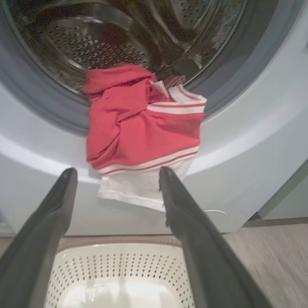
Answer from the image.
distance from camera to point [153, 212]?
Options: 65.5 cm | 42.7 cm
42.7 cm
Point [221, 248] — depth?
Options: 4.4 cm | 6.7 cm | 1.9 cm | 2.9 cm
6.7 cm
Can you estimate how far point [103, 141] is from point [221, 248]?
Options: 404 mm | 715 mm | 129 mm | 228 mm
228 mm
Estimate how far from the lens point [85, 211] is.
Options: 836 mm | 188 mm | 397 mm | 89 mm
397 mm
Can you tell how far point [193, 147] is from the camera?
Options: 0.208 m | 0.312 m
0.312 m
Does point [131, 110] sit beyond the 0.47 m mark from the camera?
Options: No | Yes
No
